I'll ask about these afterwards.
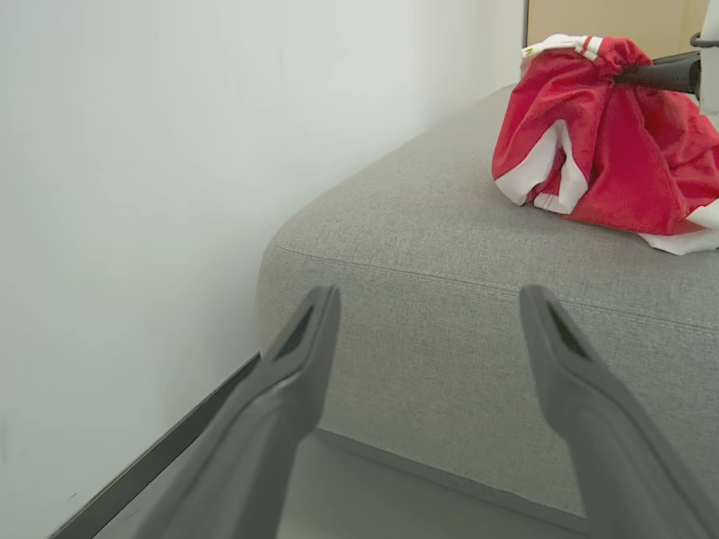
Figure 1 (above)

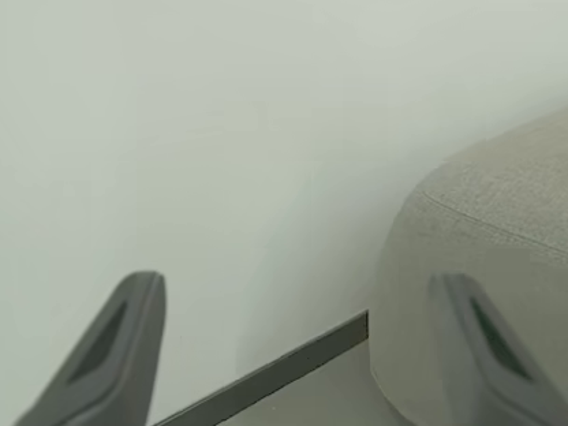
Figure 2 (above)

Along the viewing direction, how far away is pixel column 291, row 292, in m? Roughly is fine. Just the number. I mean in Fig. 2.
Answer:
0.87
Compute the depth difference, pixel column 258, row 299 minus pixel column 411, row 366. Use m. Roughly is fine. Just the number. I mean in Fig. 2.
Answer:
0.18
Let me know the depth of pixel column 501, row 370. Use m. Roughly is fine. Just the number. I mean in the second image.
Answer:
0.08
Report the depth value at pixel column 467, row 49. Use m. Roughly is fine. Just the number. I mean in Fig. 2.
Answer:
0.89
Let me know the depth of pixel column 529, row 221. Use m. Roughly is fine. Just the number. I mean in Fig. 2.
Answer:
0.54
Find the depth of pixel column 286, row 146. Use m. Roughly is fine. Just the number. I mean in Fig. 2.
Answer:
0.78
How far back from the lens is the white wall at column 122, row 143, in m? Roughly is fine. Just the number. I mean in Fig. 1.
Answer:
0.60
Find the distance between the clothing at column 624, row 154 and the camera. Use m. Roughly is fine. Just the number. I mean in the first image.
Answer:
0.37
